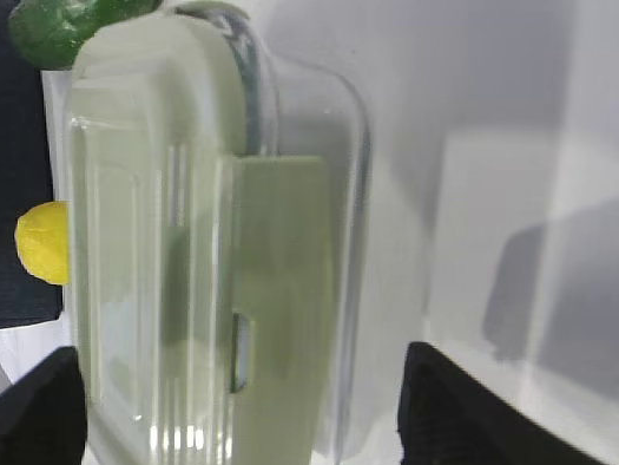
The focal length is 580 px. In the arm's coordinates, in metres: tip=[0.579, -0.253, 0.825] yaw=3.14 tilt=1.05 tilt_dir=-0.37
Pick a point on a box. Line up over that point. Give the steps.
Box: pixel (208, 272)
Where the gripper would land: (430, 344)
Gap right in the picture ≈ -0.010 m
Gap up in the picture ≈ 0.022 m
Picture right, in the arm's axes = (cos(yaw), sin(yaw)) = (cos(3.14), sin(3.14)) = (-1.000, 0.002)
Picture up, in the arm's axes = (-sin(yaw), cos(yaw)) = (-0.002, -1.000)
Move = gap right × picture right + gap up × picture up = -0.010 × (-1.000, 0.002) + 0.022 × (-0.002, -1.000) = (0.010, -0.022) m
New position = tip + move = (0.579, -0.253) + (0.010, -0.022) = (0.589, -0.275) m
Length of the move = √(0.010² + (-0.022)²) = 0.024 m
Lined up to begin with (within 0.02 m)? 0.024 ≥ 0.02, so no
